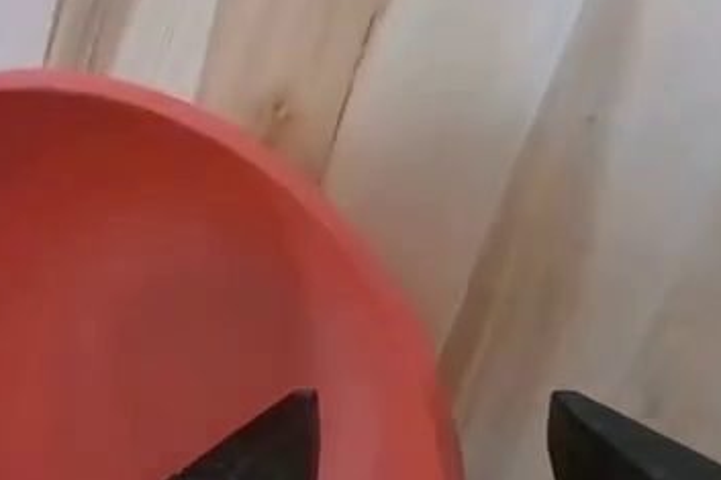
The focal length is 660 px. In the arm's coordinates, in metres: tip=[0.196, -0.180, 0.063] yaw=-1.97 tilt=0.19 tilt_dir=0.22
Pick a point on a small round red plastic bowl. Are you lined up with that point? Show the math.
Small round red plastic bowl: at (64, 338)
Going straight down, the gripper lands at: (437, 411)
Gap right in the image ≈ -0.104 m
Gap up in the image ≈ -0.005 m, after correcting for the viewing angle (in raw pixels, the point is above the landing spot)
Image right, in the arm's axes = (cos(yaw), sin(yaw)) = (cos(-1.97), sin(-1.97)) = (-0.389, -0.921)
Image up, in the arm's axes = (-sin(yaw), cos(yaw)) = (0.921, -0.389)
Move = gap right × image right + gap up × image up = -0.104 × (-0.389, -0.921) + (-0.005) × (0.921, -0.389) = (0.036, 0.098) m
Target = tip + move = (0.196, -0.180) + (0.036, 0.098) = (0.232, -0.082) m
Distance to move = √(0.036² + 0.098²) = 0.104 m
Lined up (within 0.02 m)? 0.104 ≥ 0.02, so no
